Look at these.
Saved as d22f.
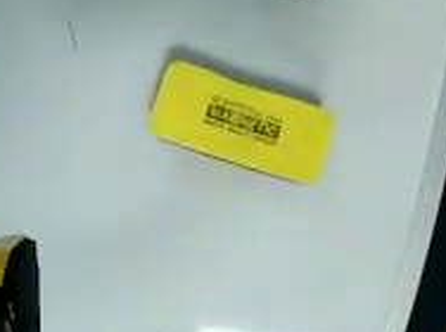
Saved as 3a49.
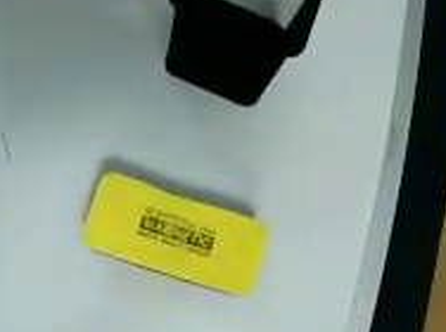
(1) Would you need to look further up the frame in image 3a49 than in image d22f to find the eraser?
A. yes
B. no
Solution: B
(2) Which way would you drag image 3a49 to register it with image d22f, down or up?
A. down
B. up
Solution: B
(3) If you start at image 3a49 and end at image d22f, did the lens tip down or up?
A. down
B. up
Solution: A
